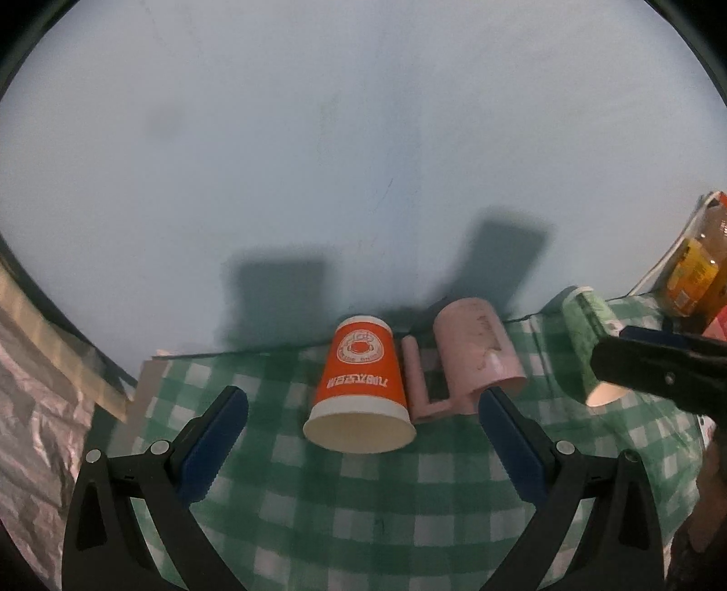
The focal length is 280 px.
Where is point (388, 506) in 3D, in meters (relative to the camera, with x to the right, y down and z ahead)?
(0.024, 0.176, 0.200)

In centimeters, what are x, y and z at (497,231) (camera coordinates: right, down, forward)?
(12.5, -6.9, 22.8)

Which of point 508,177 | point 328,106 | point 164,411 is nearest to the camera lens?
point 328,106

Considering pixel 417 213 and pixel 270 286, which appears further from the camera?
pixel 270 286

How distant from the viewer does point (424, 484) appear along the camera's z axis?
21.0cm

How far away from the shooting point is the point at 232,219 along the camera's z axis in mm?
202

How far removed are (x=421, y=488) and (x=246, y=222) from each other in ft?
0.90

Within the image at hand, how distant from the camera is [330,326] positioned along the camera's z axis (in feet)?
1.00

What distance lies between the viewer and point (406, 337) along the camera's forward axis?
12.09 inches

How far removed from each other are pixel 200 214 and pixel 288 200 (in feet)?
0.26

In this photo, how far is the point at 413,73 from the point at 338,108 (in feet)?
0.18

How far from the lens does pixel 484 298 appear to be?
0.958 ft

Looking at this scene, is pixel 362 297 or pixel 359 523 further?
pixel 362 297

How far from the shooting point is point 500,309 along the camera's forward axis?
308mm

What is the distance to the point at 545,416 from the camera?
0.23m

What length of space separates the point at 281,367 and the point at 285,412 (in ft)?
0.18

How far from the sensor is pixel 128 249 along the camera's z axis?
204 millimetres

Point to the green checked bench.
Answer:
(363, 500)
